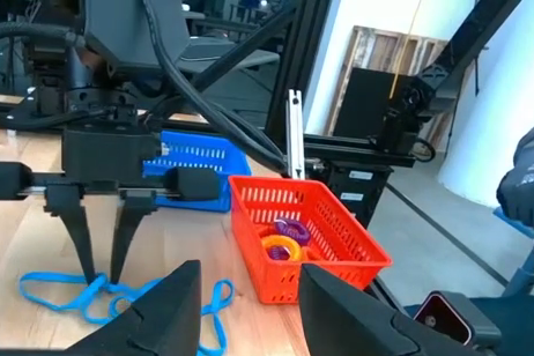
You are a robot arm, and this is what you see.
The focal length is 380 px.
Operator: In this picture, how far from the camera is the blue strip seen at column 221, row 302?
Robot: 31.7cm
Operator: My fingers vs the orange basket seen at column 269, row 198: how far apart, left to right?
Robot: Right 5.3cm
Operator: How far past the fingertips, in the pointing direction, is the orange basket?
Robot: 30.7cm
Operator: How much should the hand move in the plane normal to the approach direction to point right at the blue strip seen at column 221, row 302?
Robot: Left 0.3cm, then down 12.5cm
